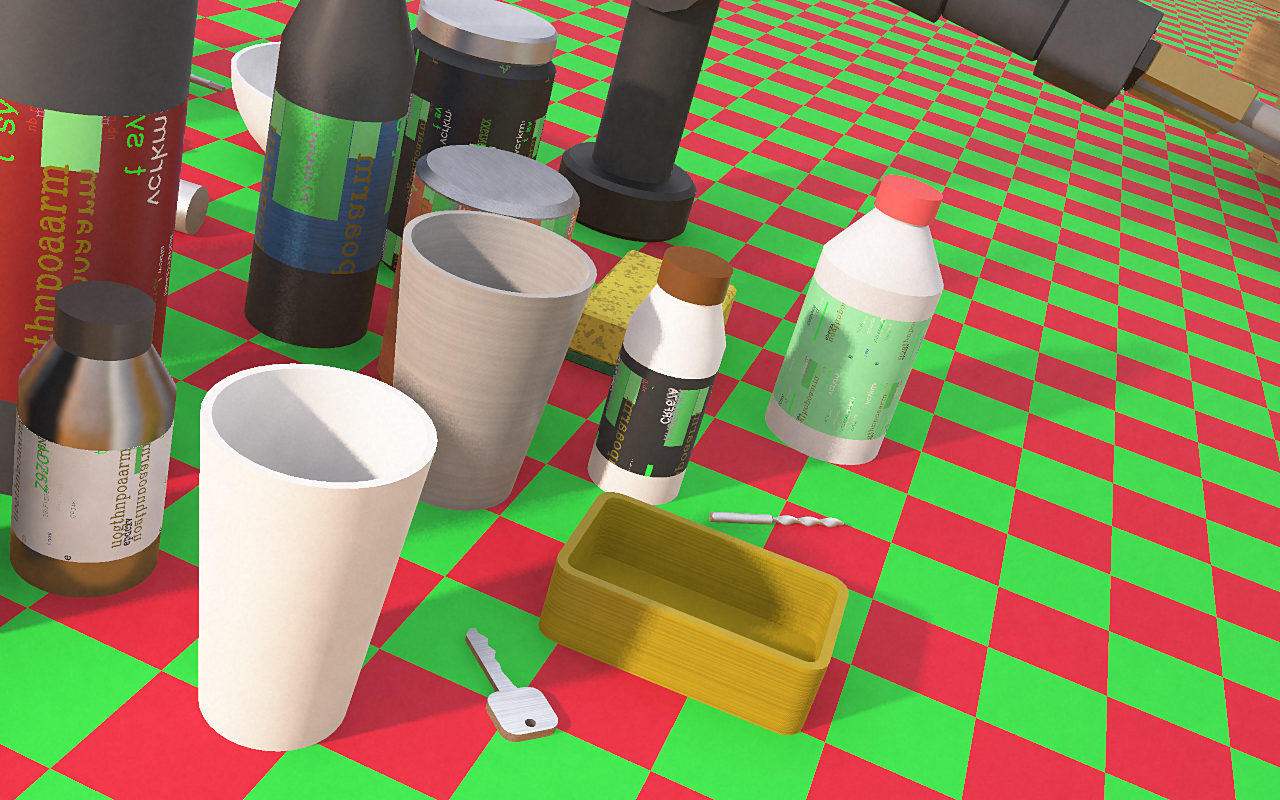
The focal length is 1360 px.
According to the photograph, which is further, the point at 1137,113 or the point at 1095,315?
the point at 1137,113

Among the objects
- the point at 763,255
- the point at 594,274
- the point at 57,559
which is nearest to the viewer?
the point at 57,559

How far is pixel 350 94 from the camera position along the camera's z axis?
23.23 inches

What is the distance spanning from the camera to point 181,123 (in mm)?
469

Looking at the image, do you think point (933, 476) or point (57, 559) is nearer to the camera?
point (57, 559)

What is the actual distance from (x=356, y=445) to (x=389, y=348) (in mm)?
197

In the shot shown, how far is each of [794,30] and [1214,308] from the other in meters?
0.69

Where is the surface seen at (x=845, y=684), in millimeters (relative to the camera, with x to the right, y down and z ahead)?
(80, 111, 527)

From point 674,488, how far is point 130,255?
0.25 metres

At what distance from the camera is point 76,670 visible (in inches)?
16.95

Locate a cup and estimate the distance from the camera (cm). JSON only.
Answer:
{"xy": [484, 342], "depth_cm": 51.4}

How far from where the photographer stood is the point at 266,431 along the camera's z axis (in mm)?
419

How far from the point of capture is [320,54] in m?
0.58

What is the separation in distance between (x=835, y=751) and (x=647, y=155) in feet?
1.55

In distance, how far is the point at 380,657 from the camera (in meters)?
0.47

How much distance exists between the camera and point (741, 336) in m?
0.79

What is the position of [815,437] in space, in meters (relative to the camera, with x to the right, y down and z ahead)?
(0.088, 0.019, 0.678)

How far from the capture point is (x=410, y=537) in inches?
21.16

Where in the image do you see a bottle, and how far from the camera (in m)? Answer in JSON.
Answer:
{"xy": [860, 328], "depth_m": 0.649}
